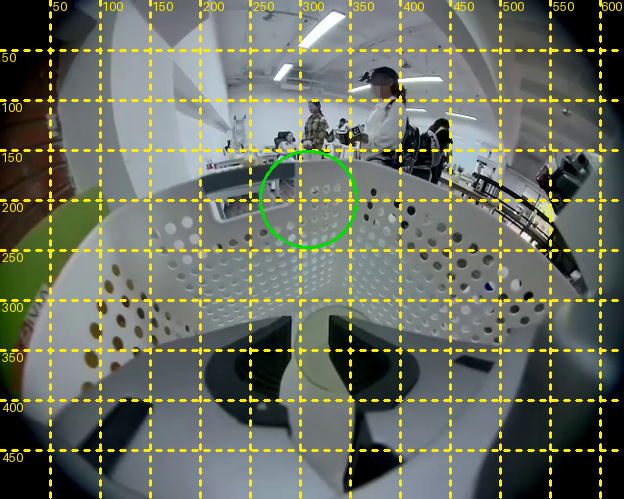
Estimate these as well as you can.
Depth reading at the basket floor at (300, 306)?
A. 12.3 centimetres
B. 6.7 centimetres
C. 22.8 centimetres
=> C
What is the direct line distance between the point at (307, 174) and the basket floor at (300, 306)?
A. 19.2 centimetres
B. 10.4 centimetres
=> A
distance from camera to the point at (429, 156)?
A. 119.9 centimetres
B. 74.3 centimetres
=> A
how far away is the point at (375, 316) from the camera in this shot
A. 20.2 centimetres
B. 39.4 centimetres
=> A
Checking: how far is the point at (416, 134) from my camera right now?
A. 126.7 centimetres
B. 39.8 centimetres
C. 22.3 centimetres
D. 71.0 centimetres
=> D
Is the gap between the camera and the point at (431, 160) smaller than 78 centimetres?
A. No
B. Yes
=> A
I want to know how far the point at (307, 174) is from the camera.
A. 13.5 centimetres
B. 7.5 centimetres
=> A
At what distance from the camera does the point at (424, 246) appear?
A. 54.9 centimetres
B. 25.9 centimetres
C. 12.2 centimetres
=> C
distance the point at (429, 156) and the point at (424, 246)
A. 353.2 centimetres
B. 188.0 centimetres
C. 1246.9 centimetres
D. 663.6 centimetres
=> B
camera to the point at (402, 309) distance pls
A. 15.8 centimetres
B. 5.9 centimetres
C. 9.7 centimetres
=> A
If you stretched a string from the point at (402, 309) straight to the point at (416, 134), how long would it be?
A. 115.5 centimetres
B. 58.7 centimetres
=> A
